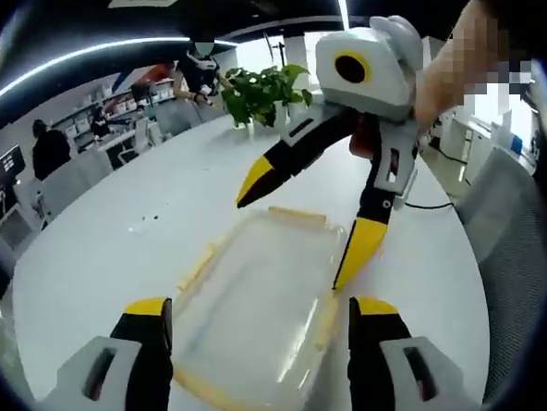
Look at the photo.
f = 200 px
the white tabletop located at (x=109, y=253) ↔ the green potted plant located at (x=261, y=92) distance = 63.6 centimetres
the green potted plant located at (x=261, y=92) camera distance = 59.1 centimetres
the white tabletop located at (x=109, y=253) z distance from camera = 26.3 centimetres
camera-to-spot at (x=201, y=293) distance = 20.6 centimetres
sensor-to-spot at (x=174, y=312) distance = 18.2 centimetres
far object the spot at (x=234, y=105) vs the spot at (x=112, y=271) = the spot at (x=234, y=105)
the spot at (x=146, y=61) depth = 332.4 centimetres
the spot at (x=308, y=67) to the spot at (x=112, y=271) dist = 608.6 centimetres
